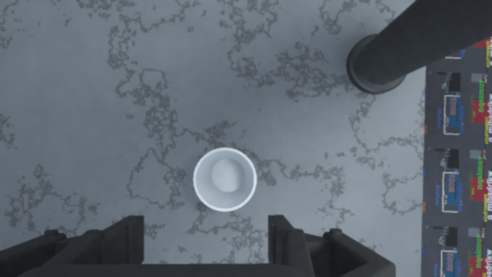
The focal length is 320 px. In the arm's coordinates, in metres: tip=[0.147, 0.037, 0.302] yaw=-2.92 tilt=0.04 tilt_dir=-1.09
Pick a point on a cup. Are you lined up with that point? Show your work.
Cup: pixel (224, 179)
Going straight down, the gripper lands at: (233, 179)
Offset right in the picture ≈ -0.012 m
Offset up in the picture ≈ 0.000 m
Picture right, in the arm's axes = (cos(yaw), sin(yaw)) = (cos(-2.92), sin(-2.92)) = (-0.976, -0.220)
Picture up, in the arm's axes = (-sin(yaw), cos(yaw)) = (0.220, -0.976)
Move = offset right * picture right + offset up * picture up = -0.012 * (-0.976, -0.220) + 0.000 * (0.220, -0.976) = (0.012, 0.003) m
New position = tip + move = (0.147, 0.037) + (0.012, 0.003) = (0.159, 0.040) m
Length of the move = sqrt(0.012^2 + 0.003^2) = 0.012 m
Lined up (within 0.02 m)? 0.012 < 0.02, so yes
